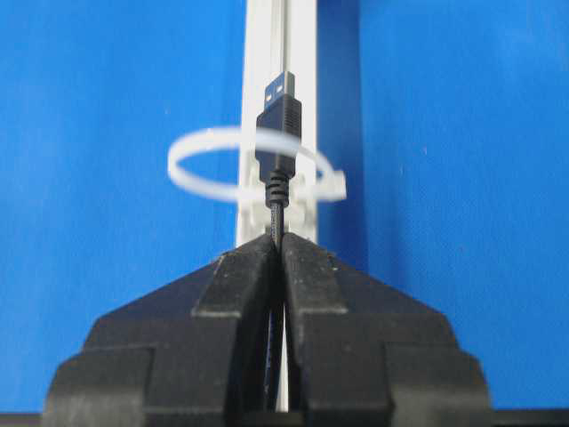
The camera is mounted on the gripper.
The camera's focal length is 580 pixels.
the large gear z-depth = not visible
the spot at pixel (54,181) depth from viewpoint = 24 centimeters
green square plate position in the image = no green square plate visible
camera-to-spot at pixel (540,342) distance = 22 centimeters
